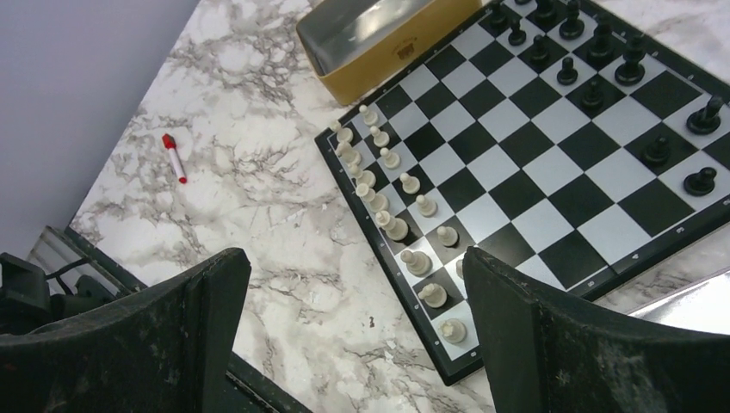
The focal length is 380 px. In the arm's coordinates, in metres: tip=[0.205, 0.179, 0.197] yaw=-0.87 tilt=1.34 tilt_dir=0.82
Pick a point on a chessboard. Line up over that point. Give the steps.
Chessboard: pixel (535, 150)
Going straight down, the gripper lands at: (454, 316)
Offset right in the picture ≈ 0.080 m
Offset up in the picture ≈ 0.125 m
Picture right, in the arm's axes = (cos(yaw), sin(yaw)) = (cos(-0.87), sin(-0.87)) = (0.645, -0.764)
Picture up, in the arm's axes = (-sin(yaw), cos(yaw)) = (0.764, 0.645)
Move = offset right × picture right + offset up × picture up = 0.080 × (0.645, -0.764) + 0.125 × (0.764, 0.645) = (0.147, 0.020) m
Goal = tip + move = (0.205, 0.179) + (0.147, 0.020) = (0.352, 0.199) m
Length of the move = √(0.147² + 0.020²) = 0.148 m
Lined up to begin with (within 0.02 m)? 0.148 ≥ 0.02, so no
